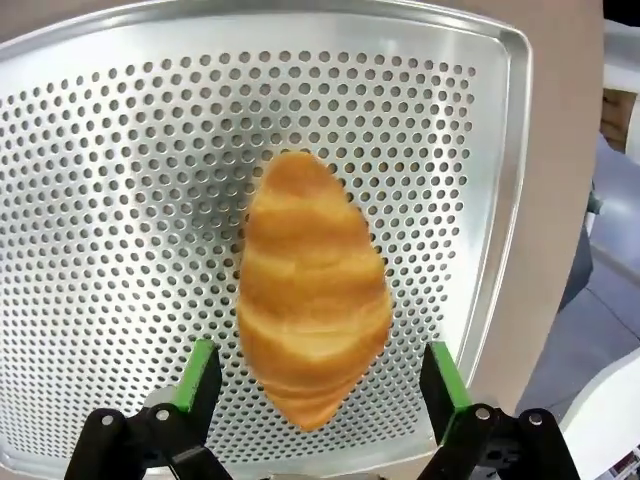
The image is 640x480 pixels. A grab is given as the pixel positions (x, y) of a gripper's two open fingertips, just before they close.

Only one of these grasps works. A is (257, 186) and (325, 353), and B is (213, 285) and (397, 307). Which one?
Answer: B

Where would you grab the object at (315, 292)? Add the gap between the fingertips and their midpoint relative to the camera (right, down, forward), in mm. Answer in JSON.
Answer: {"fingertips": [[209, 303], [394, 322]], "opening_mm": 88, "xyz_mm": [-6, 30, 161]}

